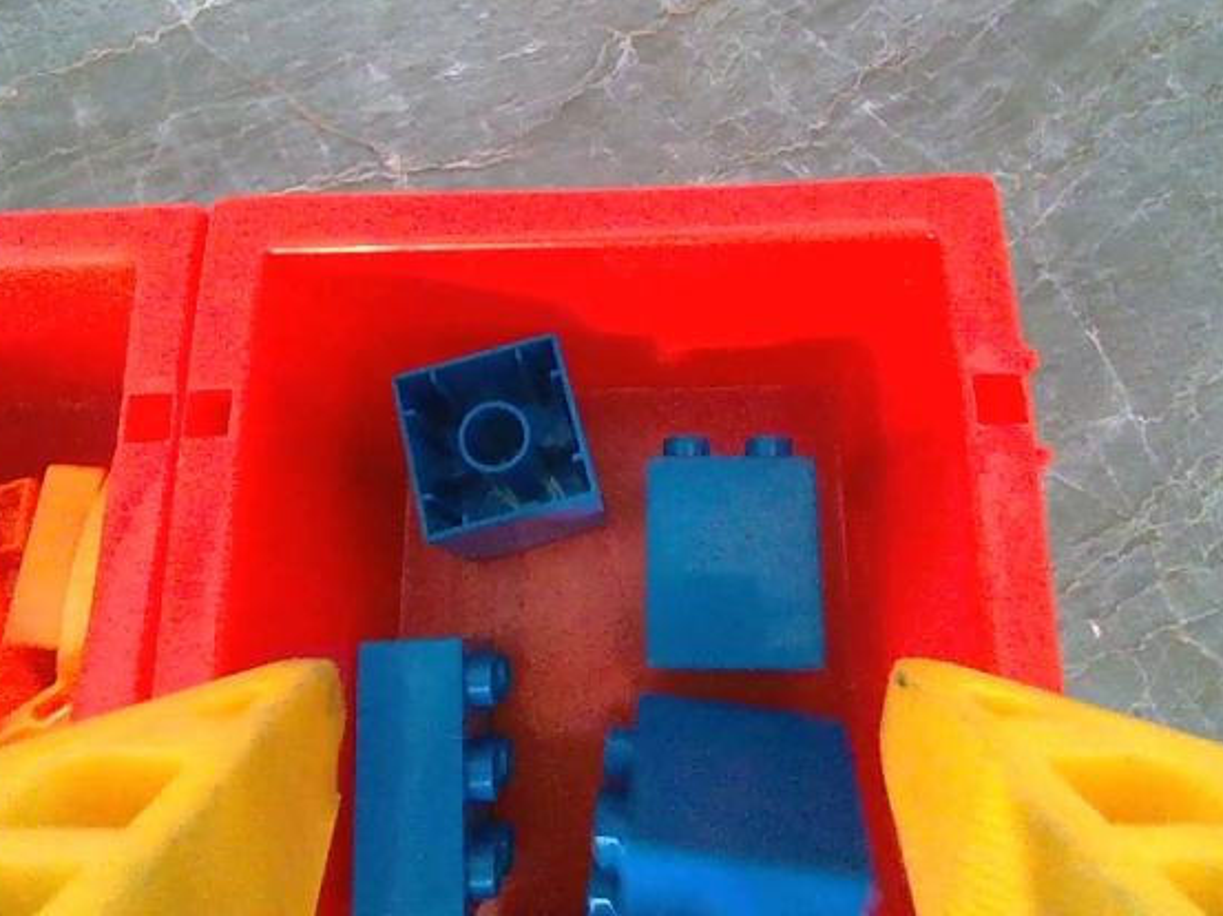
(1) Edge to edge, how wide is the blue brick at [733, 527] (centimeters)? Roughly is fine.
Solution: around 3 centimeters
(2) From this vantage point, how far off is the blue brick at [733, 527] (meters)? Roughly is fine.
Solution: around 0.16 meters
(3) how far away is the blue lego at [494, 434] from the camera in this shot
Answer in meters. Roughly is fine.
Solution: around 0.16 meters
